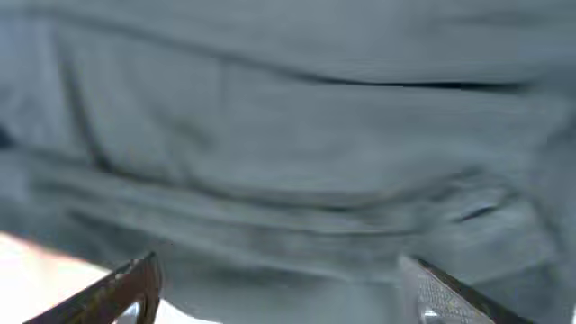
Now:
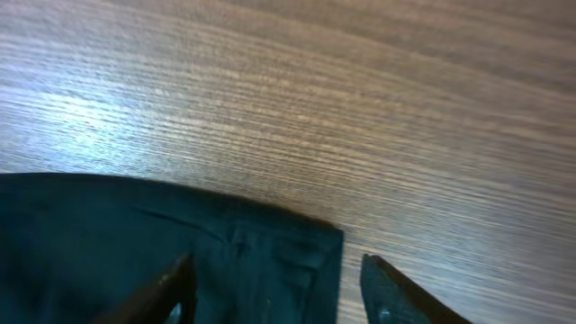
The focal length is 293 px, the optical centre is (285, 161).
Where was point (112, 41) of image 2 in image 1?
out of view
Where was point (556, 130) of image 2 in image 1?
out of view
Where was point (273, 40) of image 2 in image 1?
out of view
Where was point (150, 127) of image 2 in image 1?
out of view
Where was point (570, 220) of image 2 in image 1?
out of view
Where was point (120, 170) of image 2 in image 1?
out of view
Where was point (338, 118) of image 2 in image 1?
out of view
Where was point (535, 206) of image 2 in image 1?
out of view
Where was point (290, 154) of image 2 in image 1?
out of view
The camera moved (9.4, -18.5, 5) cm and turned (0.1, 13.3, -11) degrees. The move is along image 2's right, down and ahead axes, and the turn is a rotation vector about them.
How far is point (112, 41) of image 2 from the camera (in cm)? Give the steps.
In image 1: out of view, so can't triangulate
Estimated depth ≈ 14.8 cm
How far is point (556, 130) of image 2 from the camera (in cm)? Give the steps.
In image 1: out of view, so can't triangulate
Estimated depth ≈ 14.0 cm
